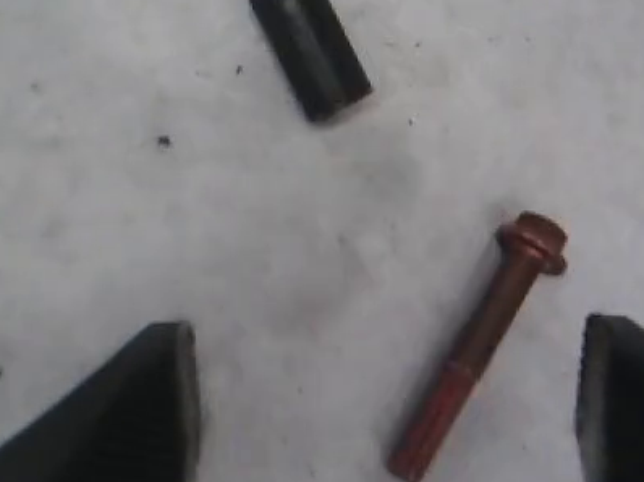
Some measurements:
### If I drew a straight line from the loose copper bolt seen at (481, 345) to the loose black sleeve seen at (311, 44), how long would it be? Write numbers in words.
Eighty-six millimetres.

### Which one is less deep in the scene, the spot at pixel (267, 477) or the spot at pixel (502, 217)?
The spot at pixel (267, 477).

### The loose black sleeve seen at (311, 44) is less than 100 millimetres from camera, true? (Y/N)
N.

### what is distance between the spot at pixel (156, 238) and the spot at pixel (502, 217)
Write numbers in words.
Ninety-four millimetres.

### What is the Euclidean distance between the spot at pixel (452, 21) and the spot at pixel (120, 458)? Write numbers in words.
One hundred fifty-eight millimetres.

